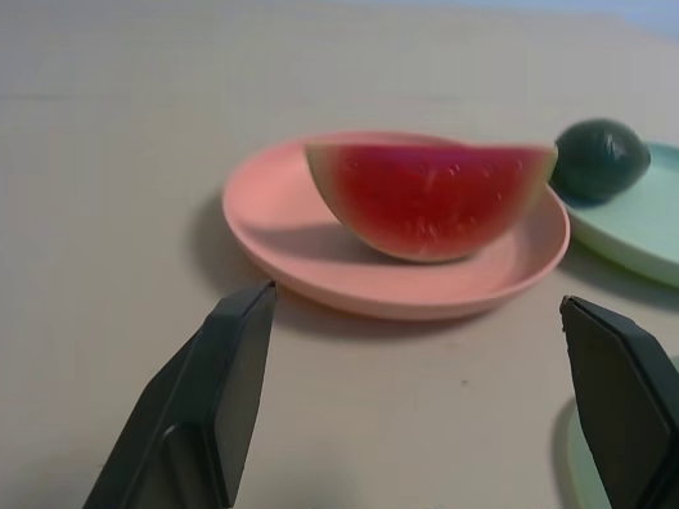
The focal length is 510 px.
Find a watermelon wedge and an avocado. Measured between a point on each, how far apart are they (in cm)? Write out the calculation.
Watermelon wedge: at (425, 203), depth ≈ 23.7 cm
Avocado: at (602, 156), depth ≈ 32.1 cm
Offset in the image plane ≈ 12.8 cm
Depth offset = 32.1 - 23.7 = 8.4 cm
Total distance = √(offset in the image plane² + depth offset²) = √(12.8² + 8.4²) = 15.3 cm
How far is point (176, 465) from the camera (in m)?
0.081
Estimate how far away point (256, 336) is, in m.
0.110
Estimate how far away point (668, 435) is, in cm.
7.7
